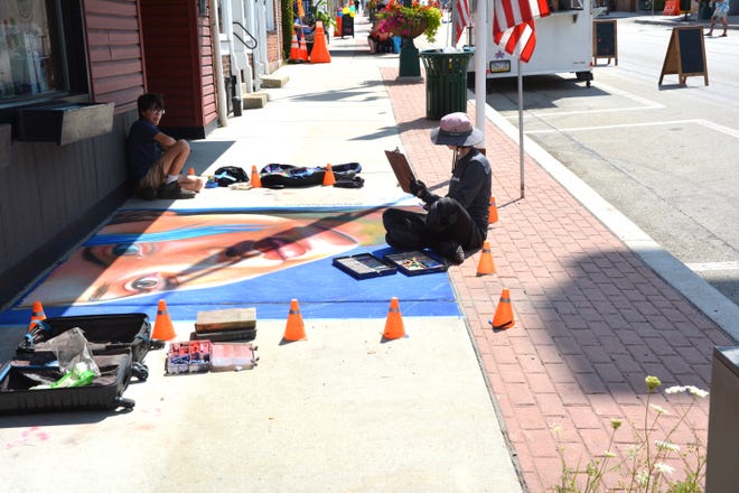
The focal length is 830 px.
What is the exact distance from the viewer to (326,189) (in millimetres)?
9992

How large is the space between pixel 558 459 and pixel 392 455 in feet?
2.59

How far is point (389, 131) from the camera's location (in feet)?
46.7

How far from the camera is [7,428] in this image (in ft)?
14.1

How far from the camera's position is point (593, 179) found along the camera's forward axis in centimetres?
1054

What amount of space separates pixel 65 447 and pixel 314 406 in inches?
50.6

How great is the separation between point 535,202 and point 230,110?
30.5 ft

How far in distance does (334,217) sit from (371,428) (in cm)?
454

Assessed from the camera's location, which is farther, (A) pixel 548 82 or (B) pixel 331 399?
(A) pixel 548 82

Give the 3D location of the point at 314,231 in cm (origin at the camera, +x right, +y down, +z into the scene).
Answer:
(-54, -15, 809)

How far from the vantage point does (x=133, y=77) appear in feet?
33.1

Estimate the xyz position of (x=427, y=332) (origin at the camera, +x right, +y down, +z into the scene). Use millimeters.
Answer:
(390, 580, 5586)

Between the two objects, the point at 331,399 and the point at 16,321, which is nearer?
the point at 331,399

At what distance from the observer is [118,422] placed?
4.35m

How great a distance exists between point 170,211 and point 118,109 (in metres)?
1.37

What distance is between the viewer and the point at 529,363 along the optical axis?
5066 mm

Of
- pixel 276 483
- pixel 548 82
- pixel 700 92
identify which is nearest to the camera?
pixel 276 483

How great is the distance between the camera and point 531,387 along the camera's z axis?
473 cm

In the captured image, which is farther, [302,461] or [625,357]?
[625,357]

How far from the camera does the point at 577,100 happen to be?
689 inches

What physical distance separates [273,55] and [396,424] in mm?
22805

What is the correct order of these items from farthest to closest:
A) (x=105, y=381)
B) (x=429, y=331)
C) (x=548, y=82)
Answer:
(x=548, y=82)
(x=429, y=331)
(x=105, y=381)

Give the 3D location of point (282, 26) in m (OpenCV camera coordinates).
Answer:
(-3.12, -7.90, 29.64)
